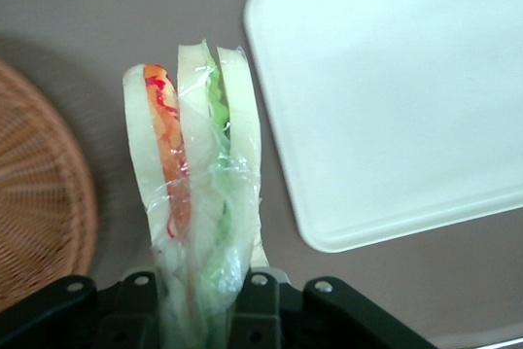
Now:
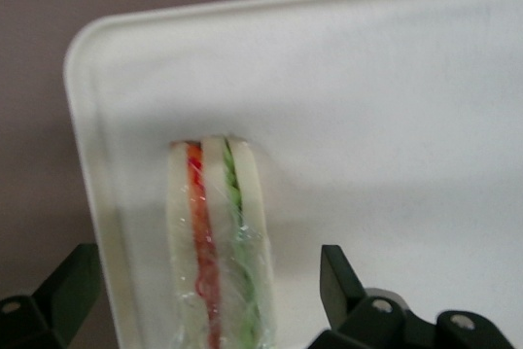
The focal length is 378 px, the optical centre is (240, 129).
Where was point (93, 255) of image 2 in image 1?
on the gripper
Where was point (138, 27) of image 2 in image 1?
out of view
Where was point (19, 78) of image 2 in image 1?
[204, 30]
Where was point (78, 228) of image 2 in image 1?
hidden
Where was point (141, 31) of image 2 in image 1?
out of view
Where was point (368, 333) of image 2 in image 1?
on the gripper
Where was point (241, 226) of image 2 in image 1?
moved
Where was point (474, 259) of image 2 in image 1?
[515, 99]
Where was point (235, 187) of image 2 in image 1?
moved
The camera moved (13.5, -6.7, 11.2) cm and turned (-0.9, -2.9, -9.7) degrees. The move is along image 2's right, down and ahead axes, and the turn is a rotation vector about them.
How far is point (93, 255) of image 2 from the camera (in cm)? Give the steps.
Match in image 1: it moves with the camera, so can't triangulate
Estimated depth ≈ 14.4 cm
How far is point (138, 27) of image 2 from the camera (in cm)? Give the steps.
Match in image 1: out of view, so can't triangulate
Estimated depth ≈ 21.4 cm
